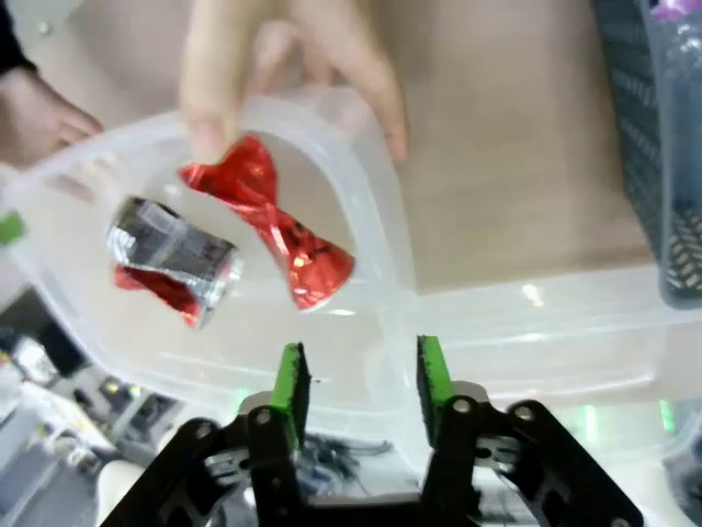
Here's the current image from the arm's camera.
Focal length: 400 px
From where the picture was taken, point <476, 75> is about 265 mm away.
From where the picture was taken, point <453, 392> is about 115 mm away.
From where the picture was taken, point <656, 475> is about 376 mm away.
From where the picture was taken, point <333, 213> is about 372 mm away.
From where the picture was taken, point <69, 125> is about 256 mm away.
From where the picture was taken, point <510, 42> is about 242 mm away.
